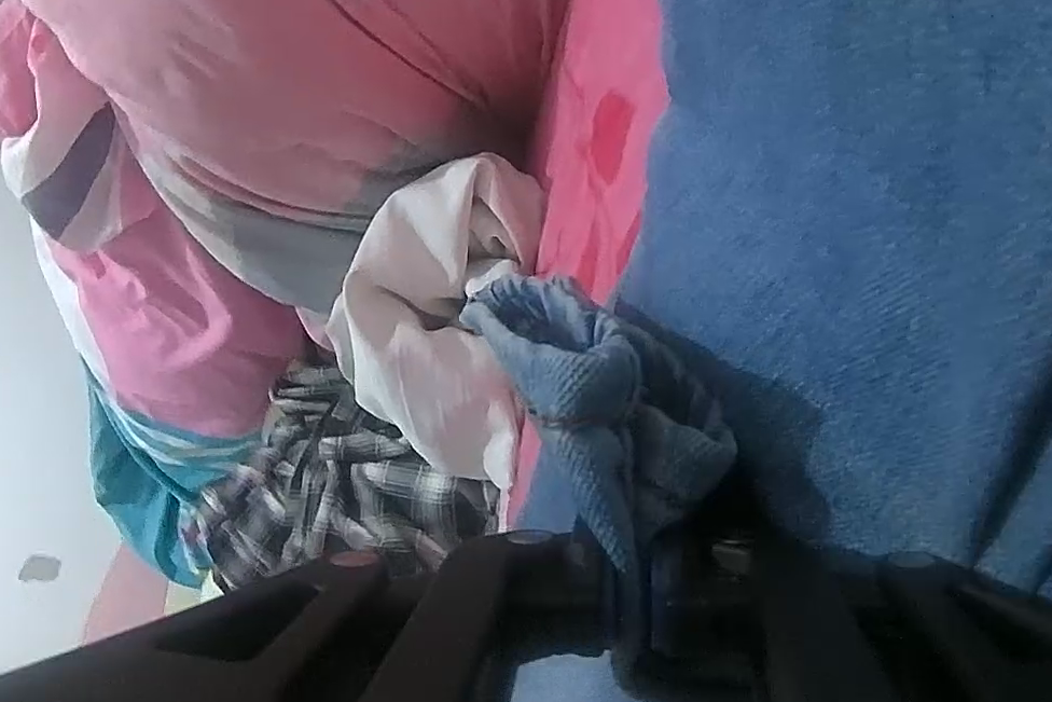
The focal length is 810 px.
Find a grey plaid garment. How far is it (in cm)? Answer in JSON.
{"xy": [330, 478], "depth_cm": 58.5}
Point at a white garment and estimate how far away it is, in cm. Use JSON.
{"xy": [467, 224], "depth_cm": 47.6}
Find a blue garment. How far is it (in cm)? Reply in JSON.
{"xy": [605, 458], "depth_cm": 10.8}
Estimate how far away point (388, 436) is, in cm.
59.3
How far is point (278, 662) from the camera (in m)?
0.06
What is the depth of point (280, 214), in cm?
51.3
